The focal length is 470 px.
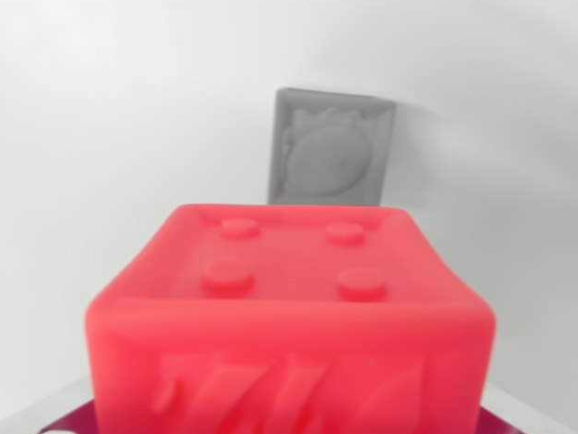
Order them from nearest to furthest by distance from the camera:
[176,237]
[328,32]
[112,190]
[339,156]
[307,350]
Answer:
[307,350], [176,237], [339,156], [328,32], [112,190]

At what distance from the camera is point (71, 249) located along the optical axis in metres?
0.289

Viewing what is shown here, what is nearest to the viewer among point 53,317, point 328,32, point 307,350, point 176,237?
point 307,350

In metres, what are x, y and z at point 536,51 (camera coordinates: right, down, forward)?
(0.132, -0.088, 0.252)

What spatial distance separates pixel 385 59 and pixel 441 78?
33 millimetres

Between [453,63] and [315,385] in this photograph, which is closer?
[315,385]

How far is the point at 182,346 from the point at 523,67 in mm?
255

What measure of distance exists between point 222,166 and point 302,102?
0.255ft

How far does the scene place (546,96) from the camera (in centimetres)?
25.8

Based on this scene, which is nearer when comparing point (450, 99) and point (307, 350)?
point (307, 350)

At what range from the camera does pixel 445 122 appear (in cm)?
26.3

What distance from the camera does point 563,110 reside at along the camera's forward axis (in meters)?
0.260

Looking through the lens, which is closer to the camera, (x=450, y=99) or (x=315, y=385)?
(x=315, y=385)

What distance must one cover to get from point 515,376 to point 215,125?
24.6 centimetres

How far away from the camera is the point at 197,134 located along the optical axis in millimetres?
268

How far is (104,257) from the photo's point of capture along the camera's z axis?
290 millimetres

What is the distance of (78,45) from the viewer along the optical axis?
25.6 centimetres

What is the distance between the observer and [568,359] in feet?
0.985

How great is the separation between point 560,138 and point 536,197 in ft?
0.114

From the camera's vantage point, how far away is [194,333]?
0.215 ft

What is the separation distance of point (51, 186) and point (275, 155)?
0.144 metres

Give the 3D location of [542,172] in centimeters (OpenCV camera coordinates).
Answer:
(14.5, -2.6, 26.9)

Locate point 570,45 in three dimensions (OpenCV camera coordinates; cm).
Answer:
(15.0, -9.2, 25.1)
